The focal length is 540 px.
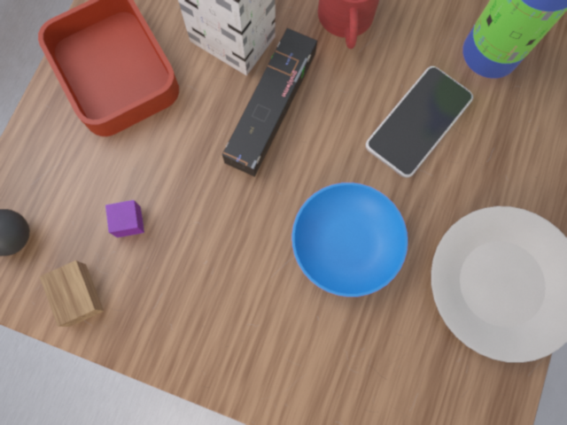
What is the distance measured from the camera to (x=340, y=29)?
706 mm

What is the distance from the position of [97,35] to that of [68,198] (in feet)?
0.73

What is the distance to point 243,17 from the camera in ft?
1.92

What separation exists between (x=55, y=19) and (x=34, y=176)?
0.20 meters

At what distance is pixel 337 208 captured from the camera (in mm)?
662

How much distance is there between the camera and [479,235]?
2.149 feet

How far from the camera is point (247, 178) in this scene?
2.221 feet

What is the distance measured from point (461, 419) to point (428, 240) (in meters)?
0.21

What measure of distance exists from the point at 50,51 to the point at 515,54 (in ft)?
1.89

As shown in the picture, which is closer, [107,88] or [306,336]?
[306,336]

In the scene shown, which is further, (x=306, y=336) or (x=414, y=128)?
(x=414, y=128)

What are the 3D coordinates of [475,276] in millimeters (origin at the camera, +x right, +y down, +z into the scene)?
(231, 77, 648)

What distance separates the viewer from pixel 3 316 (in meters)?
0.64

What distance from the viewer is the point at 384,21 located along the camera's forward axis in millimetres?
729

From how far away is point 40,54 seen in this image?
5.192ft

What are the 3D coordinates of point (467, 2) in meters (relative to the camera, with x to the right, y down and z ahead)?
(0.251, -0.288, 0.737)

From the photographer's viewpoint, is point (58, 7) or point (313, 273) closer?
point (313, 273)
